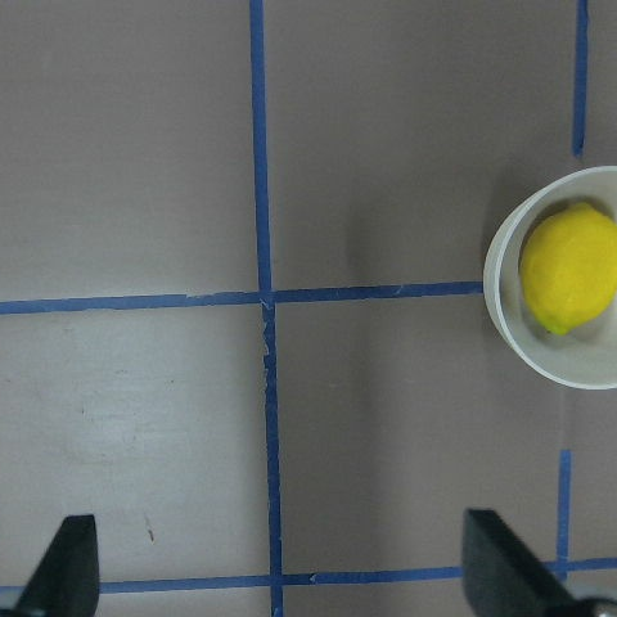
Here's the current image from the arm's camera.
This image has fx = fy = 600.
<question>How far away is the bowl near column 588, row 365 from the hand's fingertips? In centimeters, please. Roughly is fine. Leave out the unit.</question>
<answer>37</answer>
